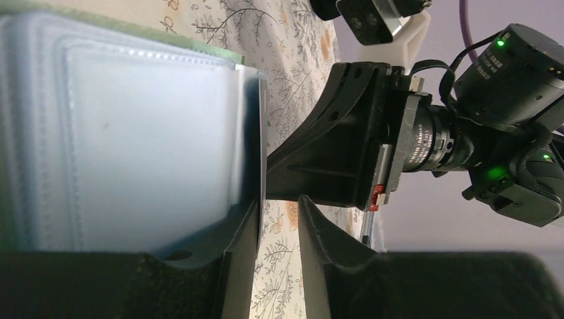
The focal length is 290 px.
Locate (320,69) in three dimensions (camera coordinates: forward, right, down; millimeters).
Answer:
(421, 54, -137)

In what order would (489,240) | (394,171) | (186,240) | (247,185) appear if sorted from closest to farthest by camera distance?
1. (186,240)
2. (247,185)
3. (394,171)
4. (489,240)

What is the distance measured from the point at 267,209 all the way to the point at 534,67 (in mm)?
203

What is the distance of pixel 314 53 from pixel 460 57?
22.3 cm

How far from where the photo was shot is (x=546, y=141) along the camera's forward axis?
206 mm

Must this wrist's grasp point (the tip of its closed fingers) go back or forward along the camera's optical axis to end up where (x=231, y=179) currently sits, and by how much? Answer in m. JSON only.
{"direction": "back", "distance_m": 0.033}

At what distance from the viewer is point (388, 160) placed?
193mm

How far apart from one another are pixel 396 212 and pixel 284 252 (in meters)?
0.603

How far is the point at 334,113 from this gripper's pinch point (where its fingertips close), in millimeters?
77

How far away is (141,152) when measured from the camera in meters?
0.082

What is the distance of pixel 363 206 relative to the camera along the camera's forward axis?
0.198 meters

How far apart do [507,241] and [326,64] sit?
0.643 m

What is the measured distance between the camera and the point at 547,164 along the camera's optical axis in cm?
22.5

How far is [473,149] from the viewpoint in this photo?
22.7cm

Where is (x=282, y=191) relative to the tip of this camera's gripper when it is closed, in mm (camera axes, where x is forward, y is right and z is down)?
(52, 2, 1)

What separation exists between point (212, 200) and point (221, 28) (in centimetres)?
14.5

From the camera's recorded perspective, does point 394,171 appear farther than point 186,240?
Yes

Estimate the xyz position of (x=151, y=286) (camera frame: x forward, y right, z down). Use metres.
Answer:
(0.035, -0.016, 0.015)

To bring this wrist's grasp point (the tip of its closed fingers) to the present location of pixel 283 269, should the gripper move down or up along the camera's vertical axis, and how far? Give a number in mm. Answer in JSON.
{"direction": "down", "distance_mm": 76}

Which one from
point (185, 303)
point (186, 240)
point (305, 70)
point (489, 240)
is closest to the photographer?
point (185, 303)

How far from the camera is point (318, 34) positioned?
43.0cm

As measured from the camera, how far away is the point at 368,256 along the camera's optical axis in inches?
2.76

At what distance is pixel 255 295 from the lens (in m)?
0.207

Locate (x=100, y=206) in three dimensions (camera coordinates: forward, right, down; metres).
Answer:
(0.074, -0.047, 0.011)

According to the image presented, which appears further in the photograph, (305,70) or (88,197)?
(305,70)
